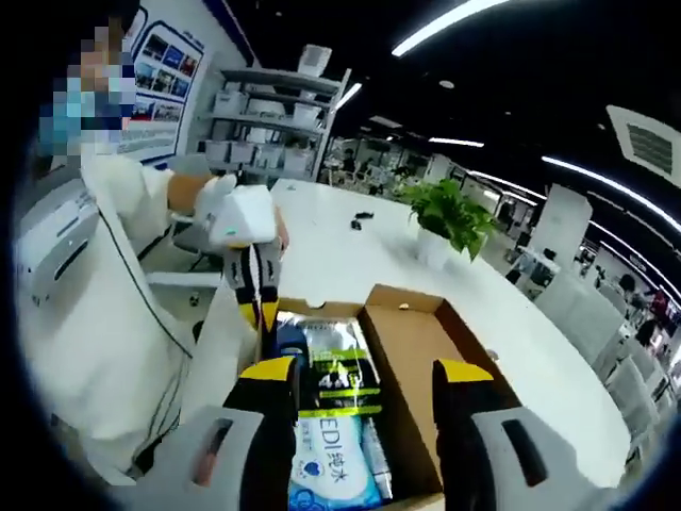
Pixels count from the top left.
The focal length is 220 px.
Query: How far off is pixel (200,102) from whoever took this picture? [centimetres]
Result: It's about 143.3 centimeters away.
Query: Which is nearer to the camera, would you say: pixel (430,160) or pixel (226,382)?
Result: Pixel (226,382), I think.
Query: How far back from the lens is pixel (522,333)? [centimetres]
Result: That's 56.2 centimeters.
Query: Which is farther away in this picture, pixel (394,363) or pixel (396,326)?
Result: Pixel (396,326), it's more distant.
